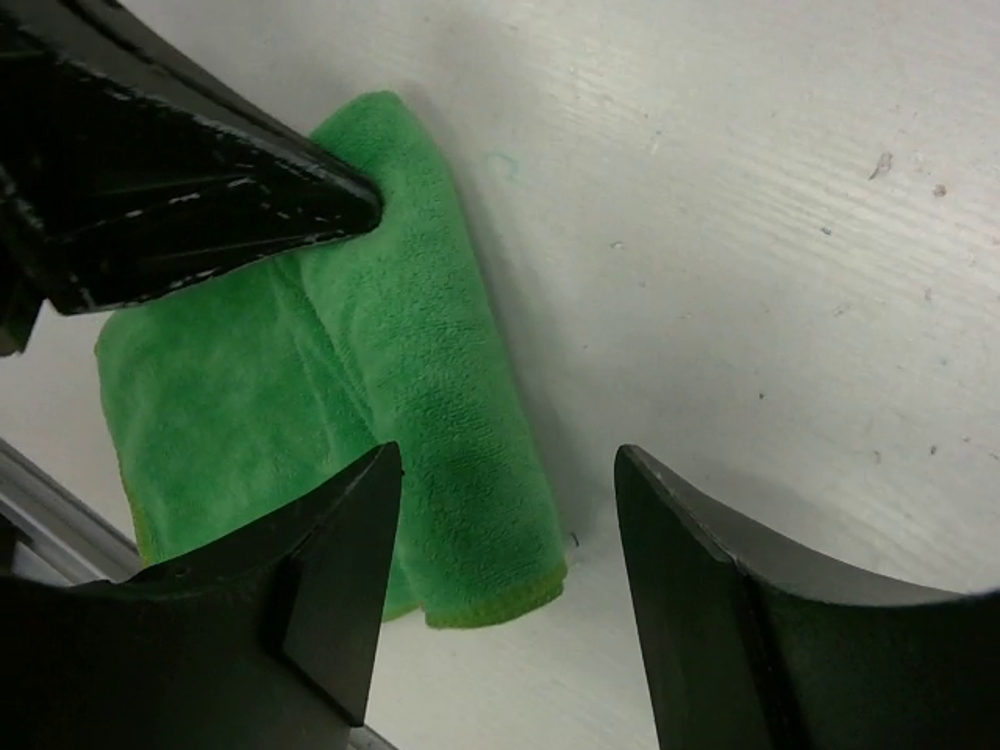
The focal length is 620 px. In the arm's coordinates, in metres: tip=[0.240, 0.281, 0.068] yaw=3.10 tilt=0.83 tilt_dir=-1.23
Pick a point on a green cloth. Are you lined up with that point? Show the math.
Green cloth: at (446, 389)
Where the gripper would land if lowered vertically: (573, 419)
Gap right in the picture ~ -0.027 m
Gap up in the picture ~ 0.013 m
Picture right, in the arm's axes = (cos(yaw), sin(yaw)) = (cos(3.10), sin(3.10)) = (-0.999, 0.042)
Picture up, in the arm's axes = (-sin(yaw), cos(yaw)) = (-0.042, -0.999)
Move = gap right * picture right + gap up * picture up = -0.027 * (-0.999, 0.042) + 0.013 * (-0.042, -0.999) = (0.026, -0.014) m
Target = tip + move = (0.240, 0.281) + (0.026, -0.014) = (0.266, 0.267) m
Length of the move = sqrt(0.026**2 + (-0.014)**2) = 0.030 m
Lined up (within 0.02 m)? 0.030 >= 0.02, so no
